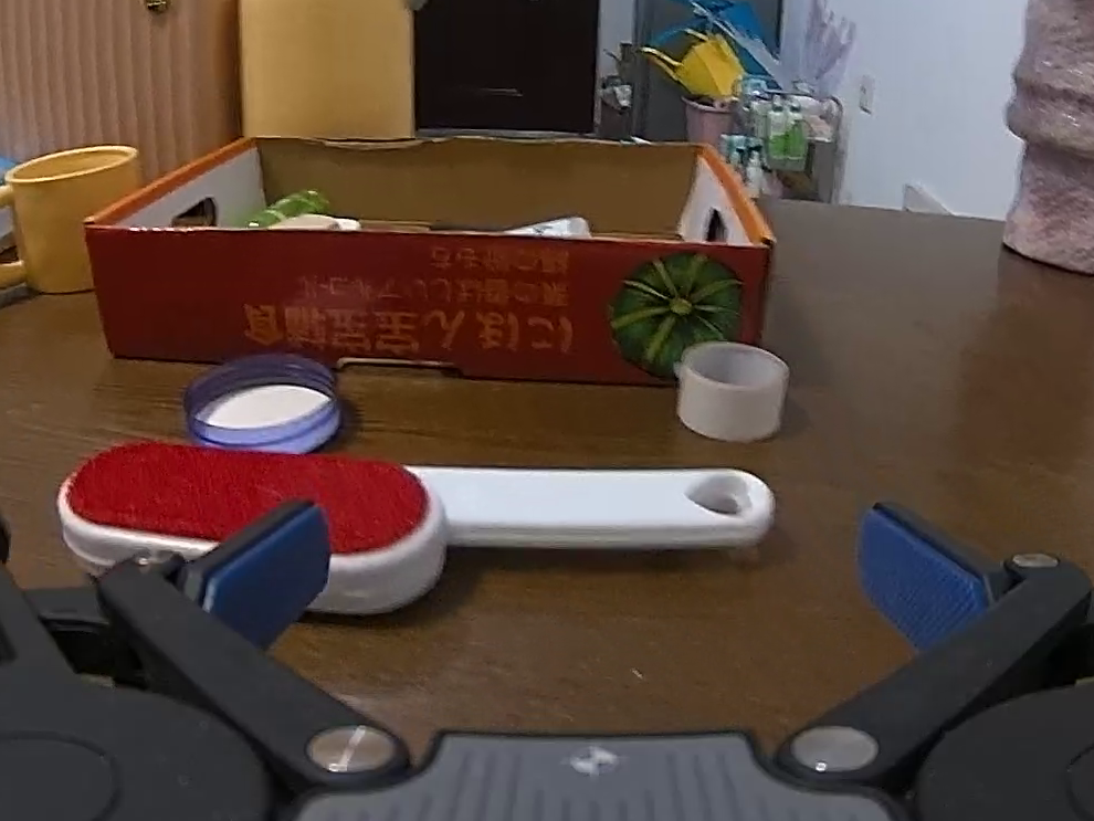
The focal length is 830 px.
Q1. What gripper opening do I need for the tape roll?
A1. About 45 millimetres

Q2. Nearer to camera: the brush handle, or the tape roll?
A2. The brush handle

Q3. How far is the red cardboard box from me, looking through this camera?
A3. About 356 millimetres

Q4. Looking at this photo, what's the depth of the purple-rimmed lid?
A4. About 339 millimetres

